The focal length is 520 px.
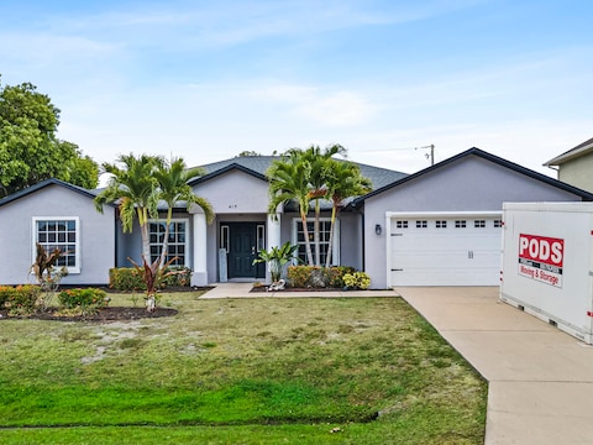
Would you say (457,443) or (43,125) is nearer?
(457,443)

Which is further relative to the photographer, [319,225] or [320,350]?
[319,225]

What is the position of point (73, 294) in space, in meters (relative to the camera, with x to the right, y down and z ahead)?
(-4.67, 1.52, 10.73)

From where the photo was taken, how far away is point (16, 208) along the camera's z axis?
51.5 feet

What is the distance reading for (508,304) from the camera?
1113cm

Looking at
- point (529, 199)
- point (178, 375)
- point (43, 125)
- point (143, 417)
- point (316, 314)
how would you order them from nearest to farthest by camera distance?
point (143, 417) < point (178, 375) < point (316, 314) < point (529, 199) < point (43, 125)

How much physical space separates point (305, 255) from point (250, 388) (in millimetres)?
10782

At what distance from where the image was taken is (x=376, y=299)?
12.5m

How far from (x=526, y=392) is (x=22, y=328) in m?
8.41

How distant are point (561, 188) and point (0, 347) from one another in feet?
45.7

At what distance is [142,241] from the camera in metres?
15.9

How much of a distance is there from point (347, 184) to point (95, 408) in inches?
395

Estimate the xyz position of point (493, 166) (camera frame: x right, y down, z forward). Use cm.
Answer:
(549, -157, 1448)

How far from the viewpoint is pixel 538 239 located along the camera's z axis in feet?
32.0

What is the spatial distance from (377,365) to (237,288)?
8820mm

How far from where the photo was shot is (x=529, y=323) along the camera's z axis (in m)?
9.23

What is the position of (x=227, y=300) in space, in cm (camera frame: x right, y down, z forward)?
(-169, 193, 1266)

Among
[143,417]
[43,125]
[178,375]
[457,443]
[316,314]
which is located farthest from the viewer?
[43,125]

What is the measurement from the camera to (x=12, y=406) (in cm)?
563

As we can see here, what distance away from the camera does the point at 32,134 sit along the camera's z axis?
22.6m

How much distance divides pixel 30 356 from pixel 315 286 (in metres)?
8.59

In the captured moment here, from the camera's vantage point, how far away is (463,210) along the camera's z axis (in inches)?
568

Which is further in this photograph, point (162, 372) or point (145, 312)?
point (145, 312)
